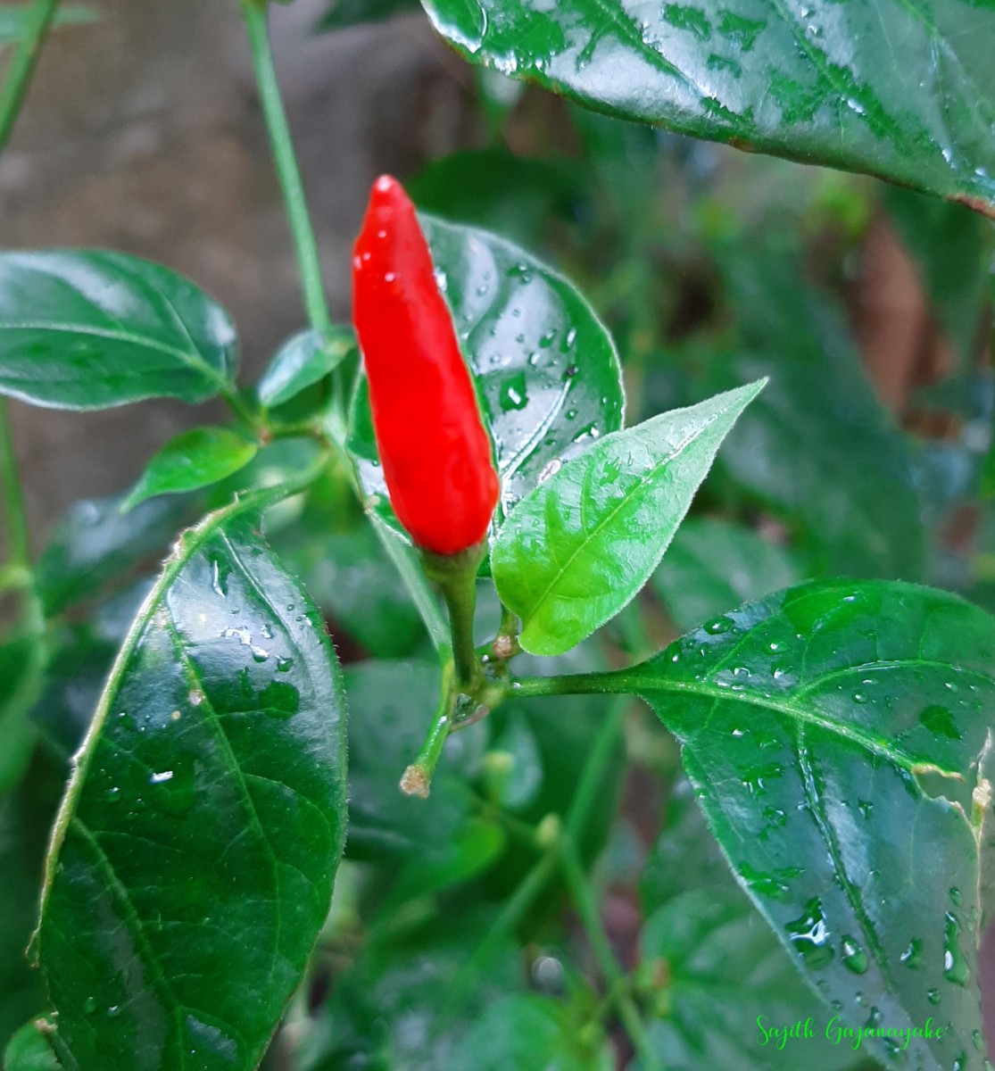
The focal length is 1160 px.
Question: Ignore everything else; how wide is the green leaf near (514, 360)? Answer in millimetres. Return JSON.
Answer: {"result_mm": 26}

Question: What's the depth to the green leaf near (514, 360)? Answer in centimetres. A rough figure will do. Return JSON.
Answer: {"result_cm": 12}

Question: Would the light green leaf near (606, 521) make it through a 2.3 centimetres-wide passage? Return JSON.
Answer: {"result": true}

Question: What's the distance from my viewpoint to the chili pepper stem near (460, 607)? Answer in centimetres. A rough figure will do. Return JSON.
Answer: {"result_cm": 10}

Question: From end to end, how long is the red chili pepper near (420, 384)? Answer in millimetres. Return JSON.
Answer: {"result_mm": 28}

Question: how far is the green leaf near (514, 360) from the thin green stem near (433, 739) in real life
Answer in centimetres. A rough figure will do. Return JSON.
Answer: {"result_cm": 4}

